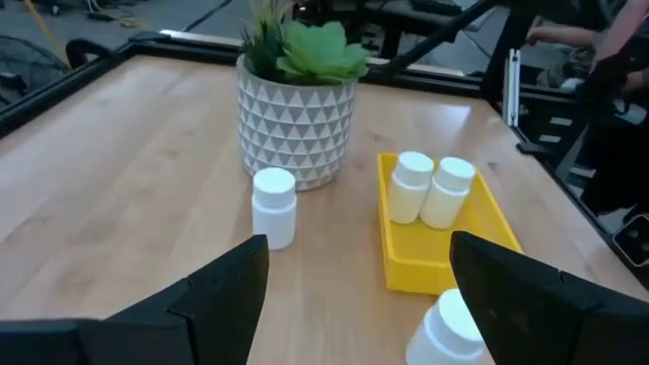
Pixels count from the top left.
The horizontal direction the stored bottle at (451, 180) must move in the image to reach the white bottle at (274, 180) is left.
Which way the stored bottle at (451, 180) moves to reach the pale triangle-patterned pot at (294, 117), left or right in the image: left.
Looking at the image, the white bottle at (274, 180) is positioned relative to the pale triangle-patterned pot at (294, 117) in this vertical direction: down.
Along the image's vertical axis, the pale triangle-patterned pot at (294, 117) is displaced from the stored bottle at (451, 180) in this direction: up.
